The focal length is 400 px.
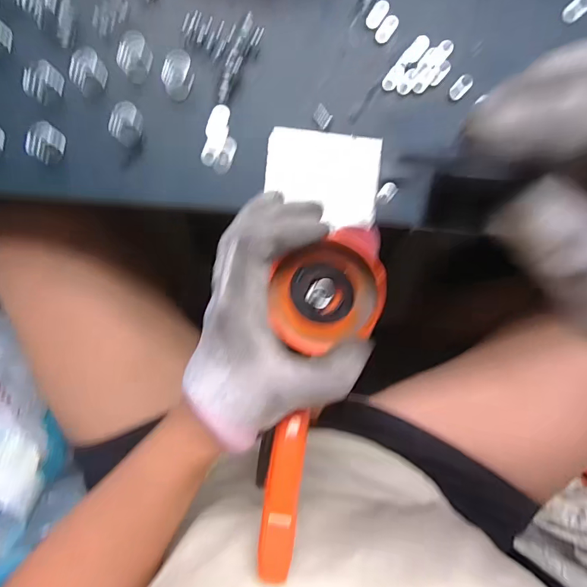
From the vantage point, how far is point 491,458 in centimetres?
39.8

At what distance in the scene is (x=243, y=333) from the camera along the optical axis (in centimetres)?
21.5

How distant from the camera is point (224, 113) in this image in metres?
0.260

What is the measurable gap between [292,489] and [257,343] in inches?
3.63

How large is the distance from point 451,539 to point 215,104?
1.079 ft

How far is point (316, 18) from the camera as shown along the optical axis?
0.866ft

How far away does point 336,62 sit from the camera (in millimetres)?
266

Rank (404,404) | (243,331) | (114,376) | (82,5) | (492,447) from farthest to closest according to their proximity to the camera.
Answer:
(404,404) > (492,447) > (114,376) > (82,5) > (243,331)

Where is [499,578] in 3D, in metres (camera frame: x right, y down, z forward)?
(0.118, 0.165, 0.246)

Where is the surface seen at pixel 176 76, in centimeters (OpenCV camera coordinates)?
(-7.5, -13.8, 24.4)

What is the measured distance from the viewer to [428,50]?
268 mm

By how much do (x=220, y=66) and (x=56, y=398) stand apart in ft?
1.020

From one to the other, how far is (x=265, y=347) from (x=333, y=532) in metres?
0.142

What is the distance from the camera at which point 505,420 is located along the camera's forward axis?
1.295 ft

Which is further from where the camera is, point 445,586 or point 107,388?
point 107,388

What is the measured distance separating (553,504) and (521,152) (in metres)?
0.576

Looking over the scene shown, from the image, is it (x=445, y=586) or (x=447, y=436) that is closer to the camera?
(x=445, y=586)

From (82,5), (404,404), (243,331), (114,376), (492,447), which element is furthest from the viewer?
(404,404)

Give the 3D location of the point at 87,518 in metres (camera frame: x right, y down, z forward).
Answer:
(-0.137, 0.148, 0.263)

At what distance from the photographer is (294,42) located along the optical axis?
0.858 ft

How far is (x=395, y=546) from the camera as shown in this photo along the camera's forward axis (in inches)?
9.98

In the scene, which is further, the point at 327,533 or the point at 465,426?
the point at 465,426

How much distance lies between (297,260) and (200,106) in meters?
0.129
